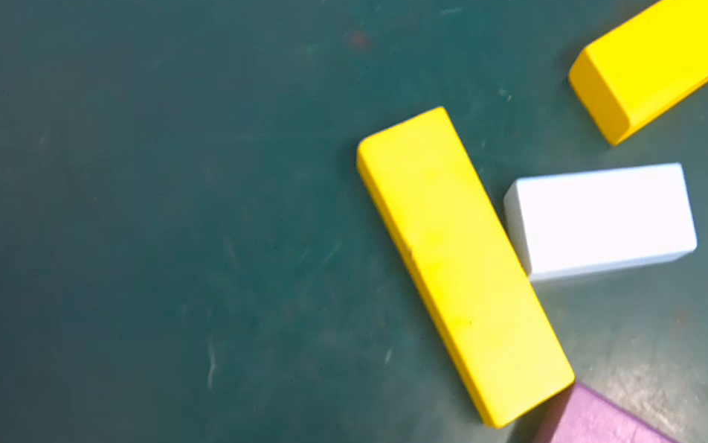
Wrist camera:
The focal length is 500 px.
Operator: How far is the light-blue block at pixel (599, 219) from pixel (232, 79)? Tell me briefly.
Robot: approx 12.1cm
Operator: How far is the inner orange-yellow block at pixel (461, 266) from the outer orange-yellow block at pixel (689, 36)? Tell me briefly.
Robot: approx 11.1cm
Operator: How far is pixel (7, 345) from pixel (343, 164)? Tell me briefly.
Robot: approx 10.3cm
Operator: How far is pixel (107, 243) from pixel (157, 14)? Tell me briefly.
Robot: approx 6.7cm
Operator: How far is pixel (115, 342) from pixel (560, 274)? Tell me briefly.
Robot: approx 13.3cm
